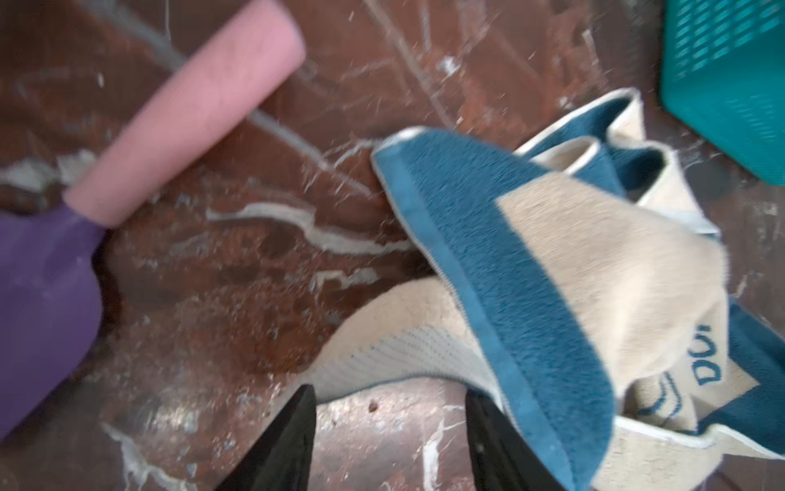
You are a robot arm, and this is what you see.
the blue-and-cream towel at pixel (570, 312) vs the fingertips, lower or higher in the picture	Higher.
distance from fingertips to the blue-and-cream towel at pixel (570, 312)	8.7 cm.
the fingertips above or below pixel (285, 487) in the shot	Above.
